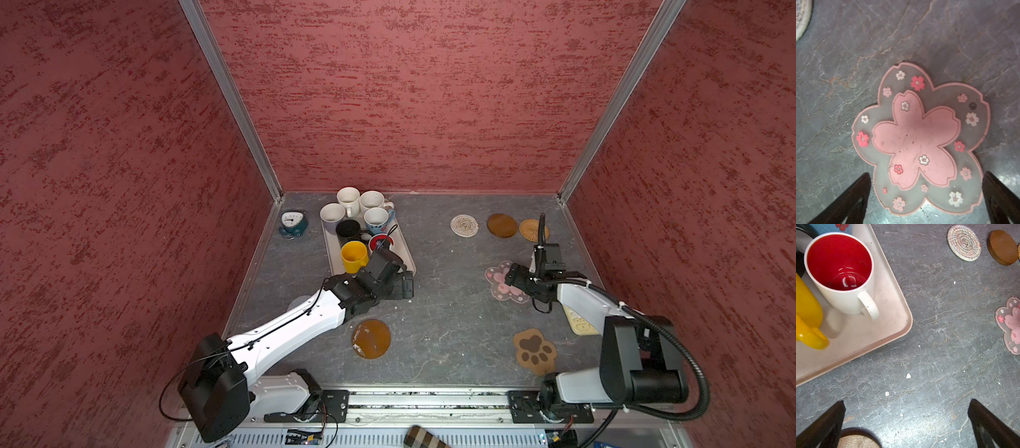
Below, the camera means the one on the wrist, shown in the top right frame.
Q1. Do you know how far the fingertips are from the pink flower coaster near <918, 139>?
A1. Approximately 4.3 centimetres.

